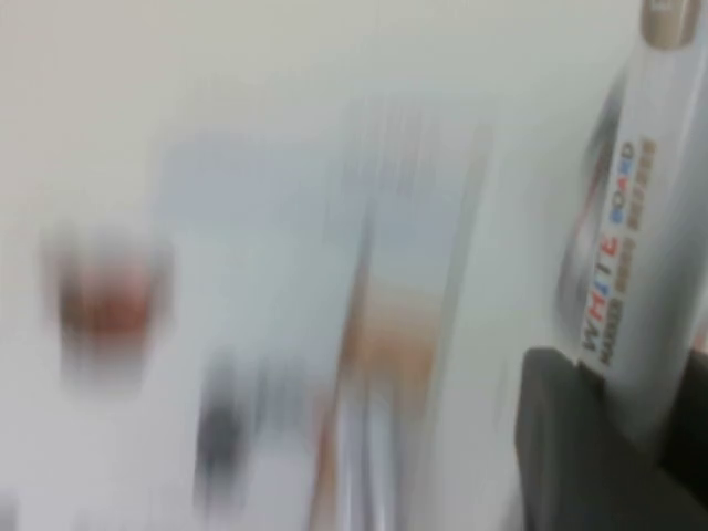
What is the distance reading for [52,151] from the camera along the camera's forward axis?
515 mm

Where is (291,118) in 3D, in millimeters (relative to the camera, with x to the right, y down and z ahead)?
(-41, -118, 512)

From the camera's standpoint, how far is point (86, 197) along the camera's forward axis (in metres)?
0.484

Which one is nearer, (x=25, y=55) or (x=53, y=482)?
(x=53, y=482)

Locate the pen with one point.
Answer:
[653,210]

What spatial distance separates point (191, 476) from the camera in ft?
1.164

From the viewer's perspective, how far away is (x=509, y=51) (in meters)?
0.533

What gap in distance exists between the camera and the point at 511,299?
1.324 feet

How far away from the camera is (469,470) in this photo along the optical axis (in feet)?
1.103

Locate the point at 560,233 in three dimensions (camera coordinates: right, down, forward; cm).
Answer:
(13.7, -2.5, 42.6)

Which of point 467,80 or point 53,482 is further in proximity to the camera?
point 467,80

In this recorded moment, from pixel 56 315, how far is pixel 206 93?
216 millimetres

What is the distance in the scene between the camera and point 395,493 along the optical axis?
0.340 metres

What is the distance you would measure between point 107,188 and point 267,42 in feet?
0.624

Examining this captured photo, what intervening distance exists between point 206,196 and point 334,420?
196 mm

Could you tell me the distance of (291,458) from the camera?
14.10 inches

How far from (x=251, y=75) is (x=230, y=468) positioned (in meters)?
0.326

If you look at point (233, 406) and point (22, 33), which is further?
point (22, 33)
